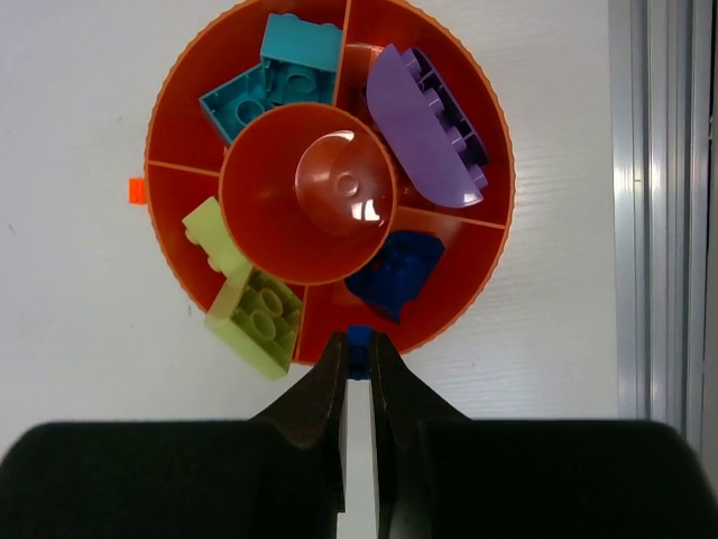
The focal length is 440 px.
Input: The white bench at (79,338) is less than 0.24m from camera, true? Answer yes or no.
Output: No.
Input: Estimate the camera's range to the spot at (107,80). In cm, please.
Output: 26.6
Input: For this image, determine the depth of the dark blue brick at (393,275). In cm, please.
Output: 21.2
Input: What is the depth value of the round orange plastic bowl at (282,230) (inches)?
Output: 7.3
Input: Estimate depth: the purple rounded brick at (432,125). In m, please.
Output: 0.156
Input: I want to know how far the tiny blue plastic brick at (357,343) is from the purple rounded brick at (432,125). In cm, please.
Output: 8.2
